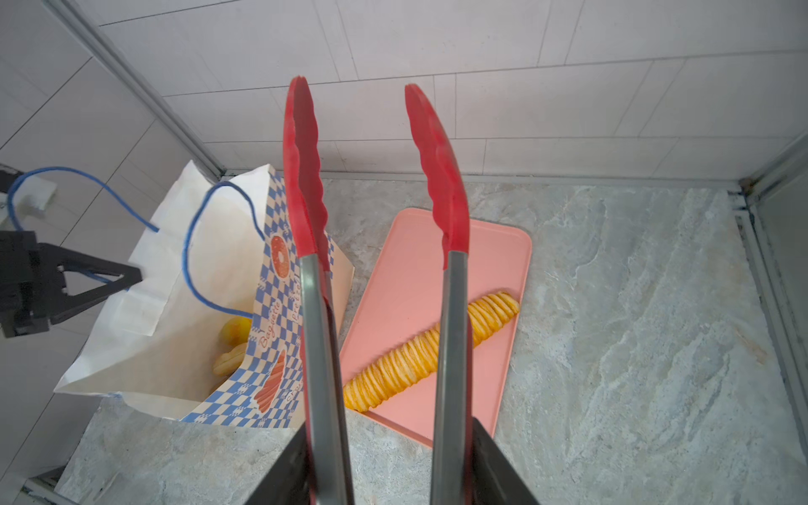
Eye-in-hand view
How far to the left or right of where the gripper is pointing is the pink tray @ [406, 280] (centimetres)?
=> 2.5 cm right
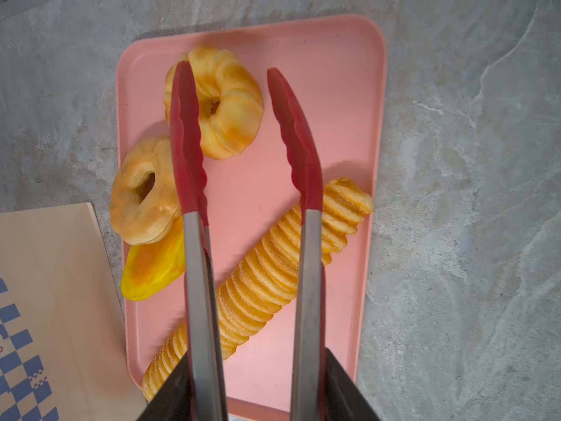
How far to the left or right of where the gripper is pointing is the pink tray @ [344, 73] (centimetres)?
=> 7.5 cm right
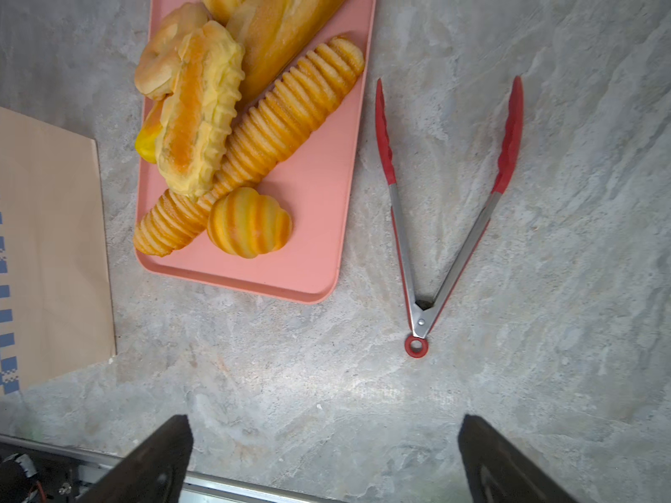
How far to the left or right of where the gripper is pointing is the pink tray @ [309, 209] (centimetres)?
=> 2.0 cm left
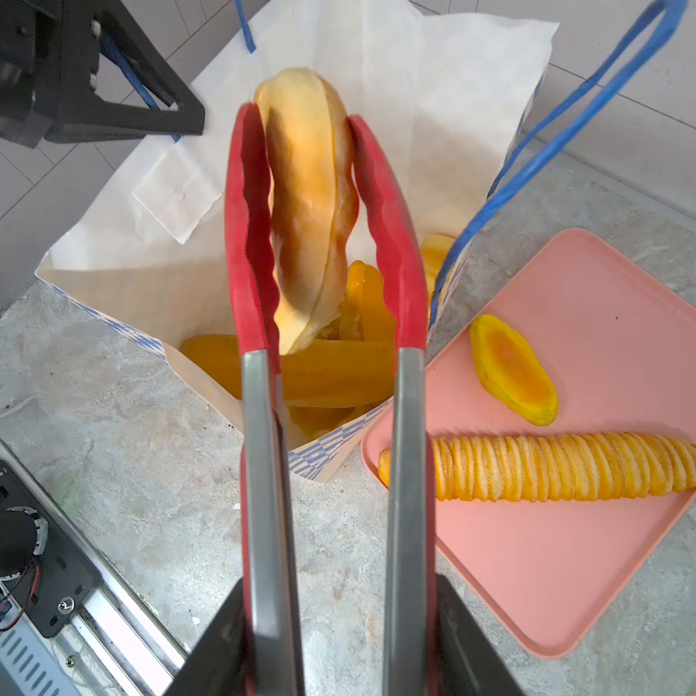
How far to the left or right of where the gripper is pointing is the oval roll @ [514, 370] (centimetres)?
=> 17.4 cm right
